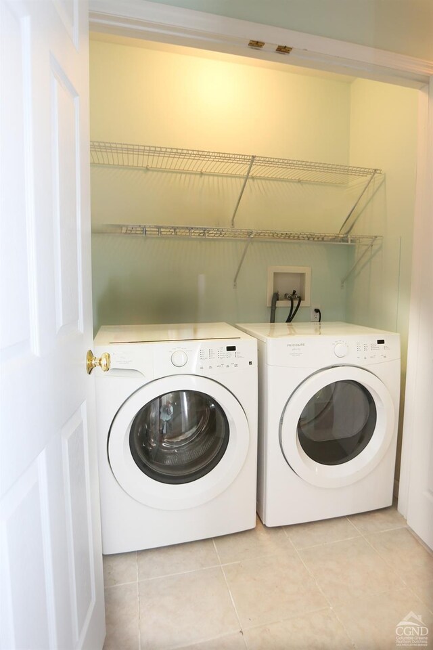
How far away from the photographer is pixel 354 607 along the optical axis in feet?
4.21

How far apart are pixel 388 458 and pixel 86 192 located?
1773mm

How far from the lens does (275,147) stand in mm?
2270

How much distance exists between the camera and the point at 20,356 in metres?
0.56

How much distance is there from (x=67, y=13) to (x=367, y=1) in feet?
4.48

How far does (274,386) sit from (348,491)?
69 centimetres

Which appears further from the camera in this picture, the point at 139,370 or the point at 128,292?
the point at 128,292

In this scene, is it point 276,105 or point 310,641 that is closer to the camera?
point 310,641

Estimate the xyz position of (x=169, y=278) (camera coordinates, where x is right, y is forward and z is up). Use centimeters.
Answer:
(-29, 217, 29)

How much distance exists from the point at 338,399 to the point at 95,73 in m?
2.17

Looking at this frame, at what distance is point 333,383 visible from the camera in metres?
1.65

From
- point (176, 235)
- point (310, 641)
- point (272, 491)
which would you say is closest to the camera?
point (310, 641)

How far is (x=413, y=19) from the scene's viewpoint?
1.54m

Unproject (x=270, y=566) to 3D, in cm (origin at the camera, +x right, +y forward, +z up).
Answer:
(23, 147, -101)

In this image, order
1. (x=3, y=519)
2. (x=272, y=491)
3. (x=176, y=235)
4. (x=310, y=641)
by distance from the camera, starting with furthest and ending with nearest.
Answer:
(x=176, y=235), (x=272, y=491), (x=310, y=641), (x=3, y=519)

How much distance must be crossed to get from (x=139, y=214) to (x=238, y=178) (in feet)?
2.21

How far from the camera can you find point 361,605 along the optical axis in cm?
129

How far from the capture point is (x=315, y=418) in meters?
1.68

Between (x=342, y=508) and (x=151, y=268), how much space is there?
5.43 feet

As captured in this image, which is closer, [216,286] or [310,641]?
[310,641]

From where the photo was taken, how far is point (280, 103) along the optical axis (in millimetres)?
2254

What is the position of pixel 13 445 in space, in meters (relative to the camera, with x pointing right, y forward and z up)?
(-0.31, 0.53, -0.18)

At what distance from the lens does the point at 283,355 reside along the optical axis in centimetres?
156
